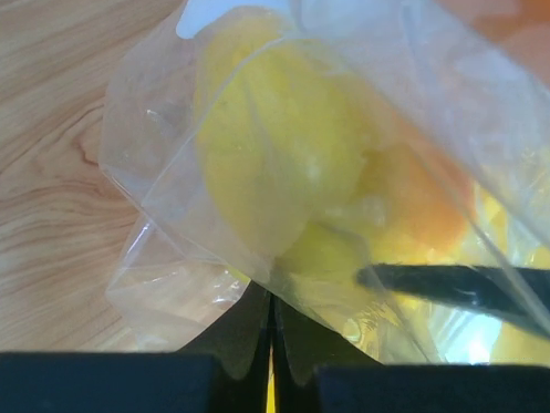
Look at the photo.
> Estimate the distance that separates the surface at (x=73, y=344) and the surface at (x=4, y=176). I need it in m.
0.077 m.
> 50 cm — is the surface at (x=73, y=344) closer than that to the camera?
Yes.
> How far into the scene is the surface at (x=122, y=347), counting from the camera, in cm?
19.9 cm.
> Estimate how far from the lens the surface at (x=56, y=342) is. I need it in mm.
185 mm.
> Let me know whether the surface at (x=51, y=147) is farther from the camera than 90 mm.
Yes.
